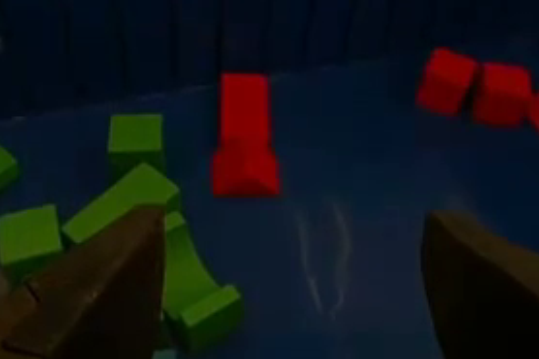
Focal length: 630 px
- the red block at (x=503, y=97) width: 1.3 inches
